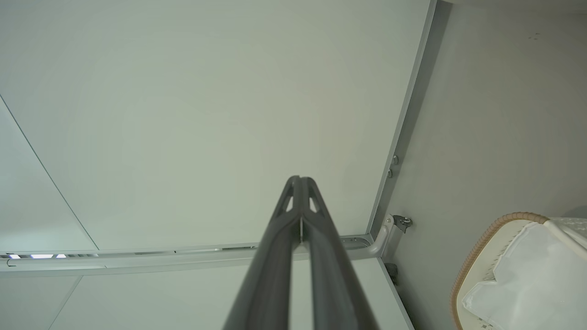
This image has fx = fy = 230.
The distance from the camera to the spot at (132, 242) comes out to 0.92 m.
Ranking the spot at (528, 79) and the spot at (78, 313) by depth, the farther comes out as the spot at (78, 313).
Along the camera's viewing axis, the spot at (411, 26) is 0.58 m out.
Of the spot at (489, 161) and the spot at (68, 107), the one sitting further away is the spot at (68, 107).
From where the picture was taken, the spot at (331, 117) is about 0.71 m away.
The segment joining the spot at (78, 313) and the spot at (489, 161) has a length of 1.22 m.
